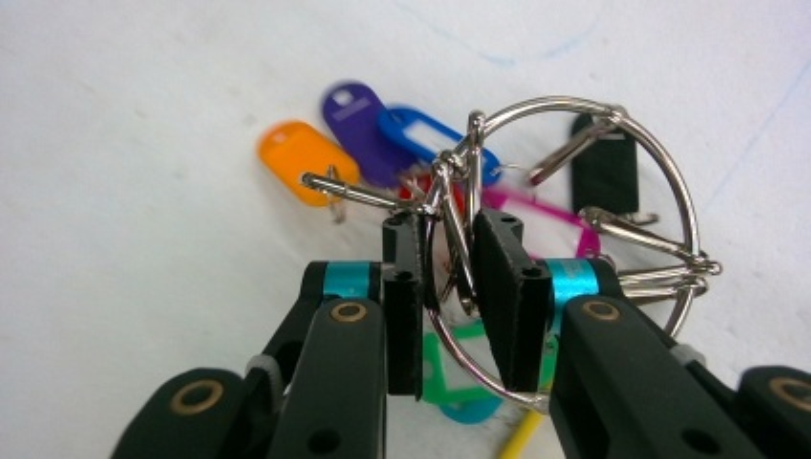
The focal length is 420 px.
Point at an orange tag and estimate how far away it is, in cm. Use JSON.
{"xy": [297, 159], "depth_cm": 14.8}
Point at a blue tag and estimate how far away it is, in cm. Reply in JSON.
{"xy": [421, 134], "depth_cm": 15.1}
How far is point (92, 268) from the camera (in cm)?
14.7
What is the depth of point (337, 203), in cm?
14.8
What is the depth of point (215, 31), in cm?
16.8
